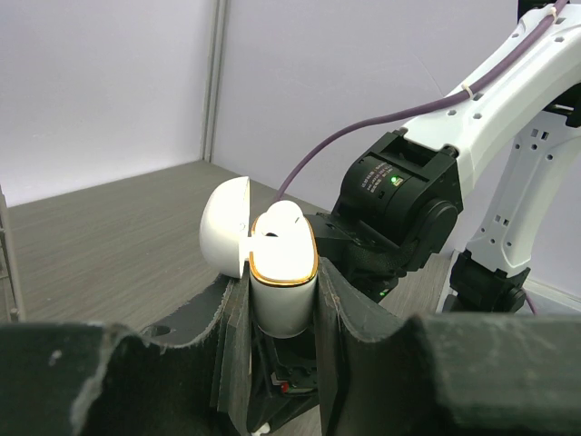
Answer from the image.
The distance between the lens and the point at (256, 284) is 109mm.
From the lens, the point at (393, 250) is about 249mm away.
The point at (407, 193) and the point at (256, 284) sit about 163mm from each other.
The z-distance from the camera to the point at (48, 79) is 624mm.
